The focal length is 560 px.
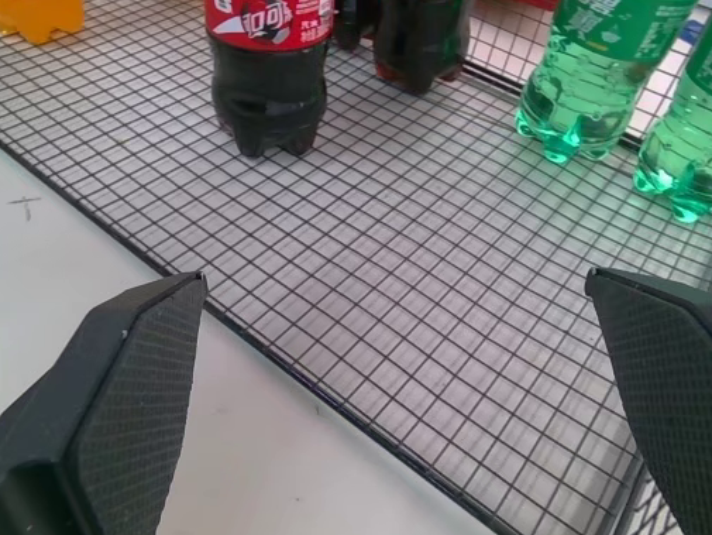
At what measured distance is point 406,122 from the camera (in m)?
0.347

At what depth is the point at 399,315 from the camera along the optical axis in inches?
9.52

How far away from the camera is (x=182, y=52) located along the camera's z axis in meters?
0.377

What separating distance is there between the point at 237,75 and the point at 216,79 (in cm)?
1.5

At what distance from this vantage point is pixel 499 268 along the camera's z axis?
0.877 ft

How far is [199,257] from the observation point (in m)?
0.252

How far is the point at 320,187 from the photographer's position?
29.5cm

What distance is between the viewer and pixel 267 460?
0.192m

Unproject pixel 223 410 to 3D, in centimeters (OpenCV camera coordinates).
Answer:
(-4.8, 5.2, 20.2)

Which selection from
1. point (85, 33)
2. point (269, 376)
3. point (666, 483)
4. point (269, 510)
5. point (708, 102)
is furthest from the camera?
point (85, 33)

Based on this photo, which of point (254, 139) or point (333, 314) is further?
point (254, 139)

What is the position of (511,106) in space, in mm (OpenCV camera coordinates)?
(103, -108, 369)

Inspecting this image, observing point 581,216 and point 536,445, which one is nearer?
point 536,445

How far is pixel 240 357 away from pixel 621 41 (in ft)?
0.766

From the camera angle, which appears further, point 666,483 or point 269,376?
point 269,376

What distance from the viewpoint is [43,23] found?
1.148 feet

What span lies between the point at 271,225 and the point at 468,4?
0.185 metres

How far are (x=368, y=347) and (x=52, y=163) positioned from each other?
194 mm

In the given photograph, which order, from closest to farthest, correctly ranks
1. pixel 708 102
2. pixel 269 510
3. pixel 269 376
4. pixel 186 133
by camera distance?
pixel 269 510 → pixel 269 376 → pixel 708 102 → pixel 186 133

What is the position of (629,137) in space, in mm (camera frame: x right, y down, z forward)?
(173, -82, 349)

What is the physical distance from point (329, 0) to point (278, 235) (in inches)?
4.46

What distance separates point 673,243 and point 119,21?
1.290 ft

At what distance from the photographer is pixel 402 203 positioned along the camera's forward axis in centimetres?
29.1
